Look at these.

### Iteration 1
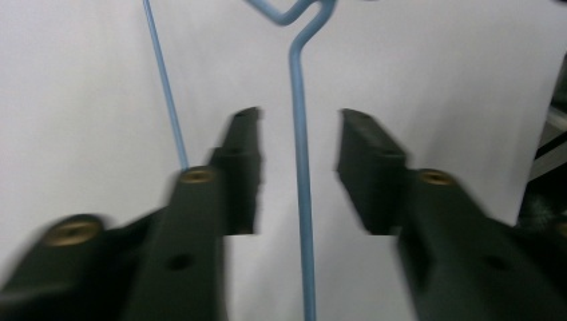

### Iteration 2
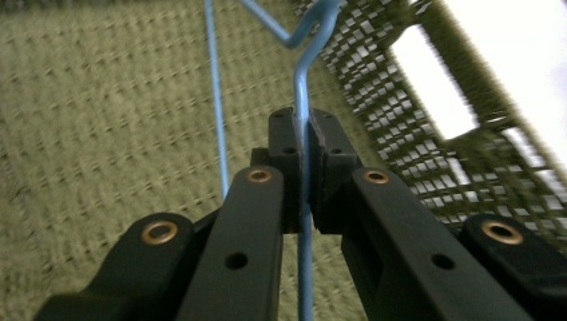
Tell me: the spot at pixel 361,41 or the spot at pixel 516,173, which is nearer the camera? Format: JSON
{"value": "spot at pixel 516,173"}
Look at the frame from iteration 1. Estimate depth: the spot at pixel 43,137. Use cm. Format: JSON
{"value_cm": 20.7}
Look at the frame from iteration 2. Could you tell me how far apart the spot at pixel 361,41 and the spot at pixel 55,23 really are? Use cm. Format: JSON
{"value_cm": 22.2}
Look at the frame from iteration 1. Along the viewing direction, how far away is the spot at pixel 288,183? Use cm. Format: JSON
{"value_cm": 22.5}
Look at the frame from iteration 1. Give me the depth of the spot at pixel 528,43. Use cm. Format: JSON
{"value_cm": 33.5}
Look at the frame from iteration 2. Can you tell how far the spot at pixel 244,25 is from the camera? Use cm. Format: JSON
{"value_cm": 26.0}
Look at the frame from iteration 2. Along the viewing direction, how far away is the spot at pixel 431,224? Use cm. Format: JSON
{"value_cm": 6.2}
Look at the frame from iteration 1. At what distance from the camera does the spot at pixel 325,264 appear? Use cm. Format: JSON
{"value_cm": 20.7}
